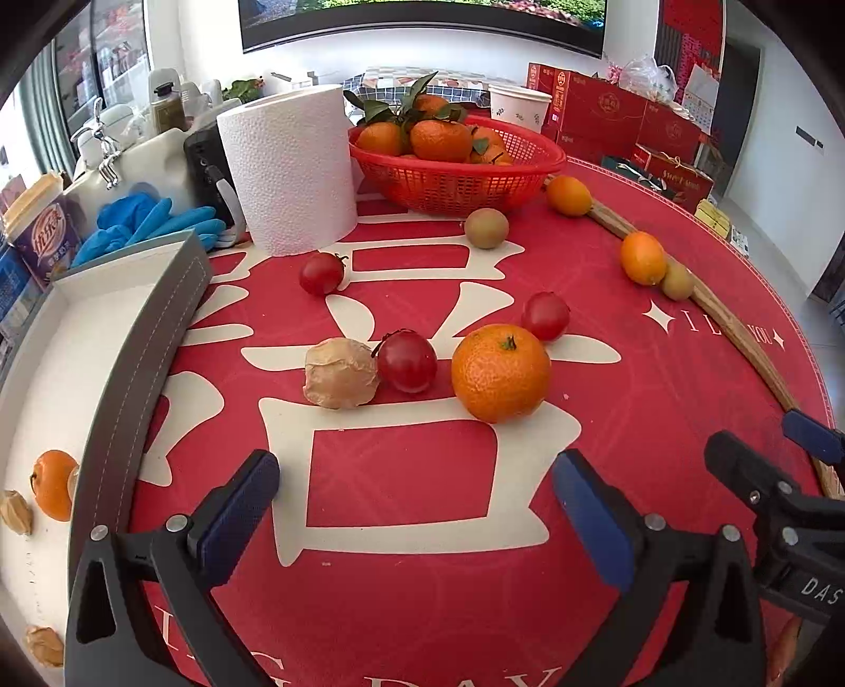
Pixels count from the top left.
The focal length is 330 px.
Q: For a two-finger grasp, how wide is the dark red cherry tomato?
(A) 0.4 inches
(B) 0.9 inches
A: (B)
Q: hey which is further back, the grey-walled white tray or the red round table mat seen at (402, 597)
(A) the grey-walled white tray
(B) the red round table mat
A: (A)
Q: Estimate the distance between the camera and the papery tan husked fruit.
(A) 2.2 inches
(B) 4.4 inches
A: (B)
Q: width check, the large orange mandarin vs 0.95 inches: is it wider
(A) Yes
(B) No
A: (A)
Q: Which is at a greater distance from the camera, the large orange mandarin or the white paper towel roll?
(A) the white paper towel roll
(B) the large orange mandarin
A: (A)
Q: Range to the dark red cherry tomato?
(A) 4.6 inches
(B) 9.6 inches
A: (A)
